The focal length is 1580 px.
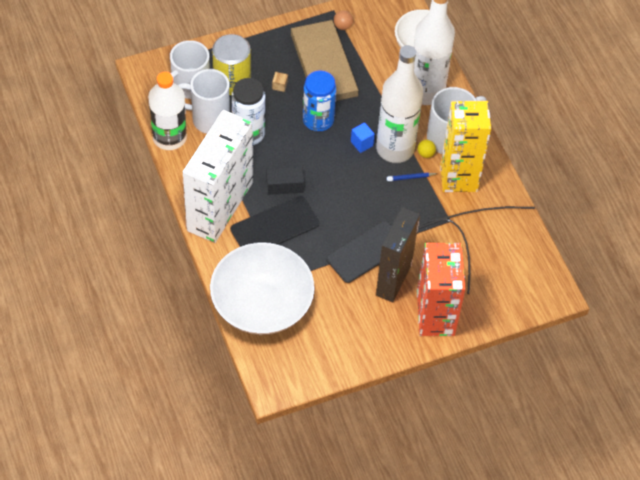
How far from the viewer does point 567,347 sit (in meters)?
3.732

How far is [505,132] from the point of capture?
405.4 cm

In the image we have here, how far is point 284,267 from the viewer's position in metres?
2.935

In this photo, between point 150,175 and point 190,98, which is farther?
point 150,175

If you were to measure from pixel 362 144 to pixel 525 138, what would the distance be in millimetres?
1063

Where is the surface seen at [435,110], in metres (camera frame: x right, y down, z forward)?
(0.227, -0.255, 3.107)

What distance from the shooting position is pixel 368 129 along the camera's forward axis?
3.084 metres

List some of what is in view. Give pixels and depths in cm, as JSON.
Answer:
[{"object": "jar", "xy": [319, 100], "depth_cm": 303.7}, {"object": "box", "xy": [218, 176], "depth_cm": 282.6}]

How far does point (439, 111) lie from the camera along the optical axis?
10.249 feet

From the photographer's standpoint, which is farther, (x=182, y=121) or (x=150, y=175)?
(x=150, y=175)

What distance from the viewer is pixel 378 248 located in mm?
2982

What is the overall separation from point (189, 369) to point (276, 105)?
0.793 m

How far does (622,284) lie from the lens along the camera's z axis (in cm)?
382.8

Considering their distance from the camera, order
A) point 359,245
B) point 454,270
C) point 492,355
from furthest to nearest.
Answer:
point 492,355 → point 359,245 → point 454,270

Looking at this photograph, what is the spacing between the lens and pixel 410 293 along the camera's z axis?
9.663ft

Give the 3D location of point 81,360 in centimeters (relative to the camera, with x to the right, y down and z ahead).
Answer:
(-55.5, 28.0, 366.9)

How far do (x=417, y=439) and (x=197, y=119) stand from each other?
97.0cm

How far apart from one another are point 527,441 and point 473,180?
0.825m
